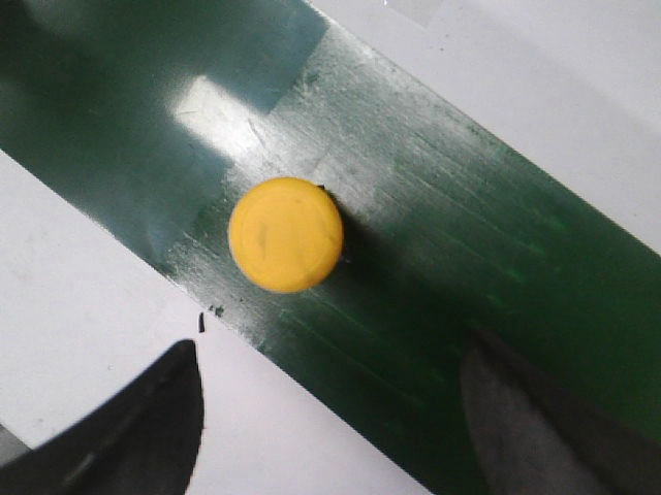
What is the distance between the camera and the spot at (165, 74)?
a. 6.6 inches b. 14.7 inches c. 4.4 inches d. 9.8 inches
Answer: d.
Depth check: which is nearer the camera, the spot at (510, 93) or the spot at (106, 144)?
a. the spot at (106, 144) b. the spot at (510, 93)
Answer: a.
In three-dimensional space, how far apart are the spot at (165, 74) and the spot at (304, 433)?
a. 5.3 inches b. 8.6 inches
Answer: b.
